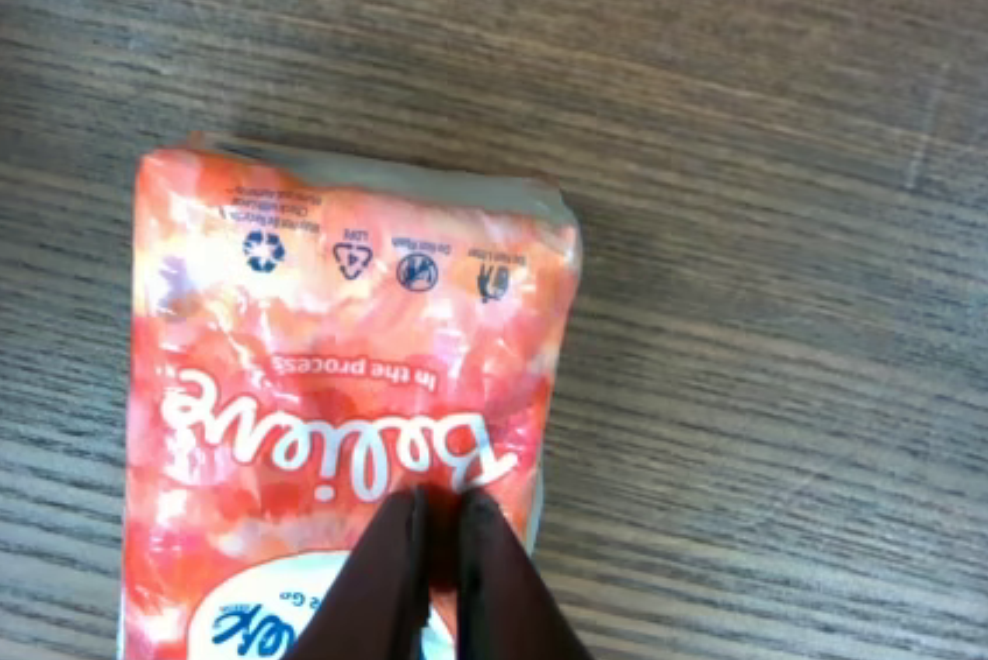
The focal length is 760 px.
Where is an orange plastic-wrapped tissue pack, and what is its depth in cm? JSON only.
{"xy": [357, 283], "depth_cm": 9.0}
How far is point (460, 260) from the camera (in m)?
0.090
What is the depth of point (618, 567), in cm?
12.1
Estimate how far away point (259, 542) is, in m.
0.095
